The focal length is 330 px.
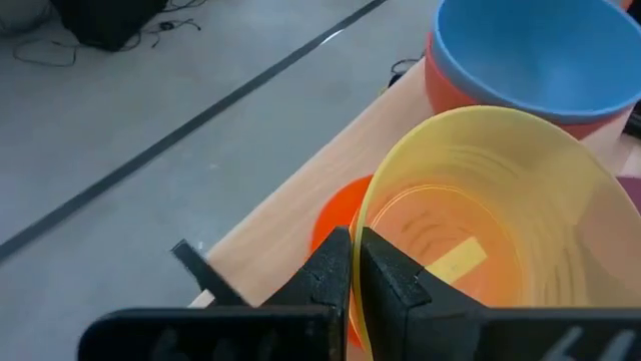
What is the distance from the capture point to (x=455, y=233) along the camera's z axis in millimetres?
158

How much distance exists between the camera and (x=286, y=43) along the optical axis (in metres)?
2.058

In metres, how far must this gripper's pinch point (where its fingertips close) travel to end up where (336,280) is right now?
0.042

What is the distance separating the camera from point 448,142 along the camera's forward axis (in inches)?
5.52

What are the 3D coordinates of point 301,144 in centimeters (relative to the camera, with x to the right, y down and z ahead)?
(-10.7, -19.6, 163.8)

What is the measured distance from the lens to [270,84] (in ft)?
6.142

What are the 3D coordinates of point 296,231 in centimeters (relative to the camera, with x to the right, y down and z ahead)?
(-2.0, 3.6, 24.8)

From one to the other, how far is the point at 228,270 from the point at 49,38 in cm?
277.6

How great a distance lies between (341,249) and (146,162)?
5.765 feet

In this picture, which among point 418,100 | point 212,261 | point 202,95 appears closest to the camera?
point 212,261

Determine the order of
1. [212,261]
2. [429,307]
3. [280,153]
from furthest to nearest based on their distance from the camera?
[280,153] → [212,261] → [429,307]

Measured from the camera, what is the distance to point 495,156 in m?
0.148

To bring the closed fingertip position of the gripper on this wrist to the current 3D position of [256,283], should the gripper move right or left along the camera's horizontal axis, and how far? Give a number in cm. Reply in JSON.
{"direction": "left", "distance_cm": 5.6}

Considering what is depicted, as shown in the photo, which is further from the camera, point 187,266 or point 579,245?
point 187,266

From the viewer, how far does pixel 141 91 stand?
1856 millimetres

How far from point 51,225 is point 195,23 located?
1.517 meters

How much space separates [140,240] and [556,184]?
1553mm

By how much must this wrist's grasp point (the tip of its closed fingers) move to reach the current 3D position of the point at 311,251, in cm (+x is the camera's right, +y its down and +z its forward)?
(-1.7, 2.1, 8.6)

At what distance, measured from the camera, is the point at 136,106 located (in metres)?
1.796

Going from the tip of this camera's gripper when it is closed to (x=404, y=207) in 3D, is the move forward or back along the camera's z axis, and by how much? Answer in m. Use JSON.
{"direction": "forward", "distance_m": 0.045}

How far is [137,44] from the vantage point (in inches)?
81.95

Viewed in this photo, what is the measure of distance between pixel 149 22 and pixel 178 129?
3.453ft

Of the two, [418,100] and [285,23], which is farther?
[285,23]

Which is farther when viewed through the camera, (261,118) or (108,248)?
(261,118)

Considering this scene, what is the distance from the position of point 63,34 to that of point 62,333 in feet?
6.495

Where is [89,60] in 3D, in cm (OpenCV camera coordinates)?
(-146.3, -77.1, 200.9)

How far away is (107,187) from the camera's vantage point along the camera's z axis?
60.33 inches
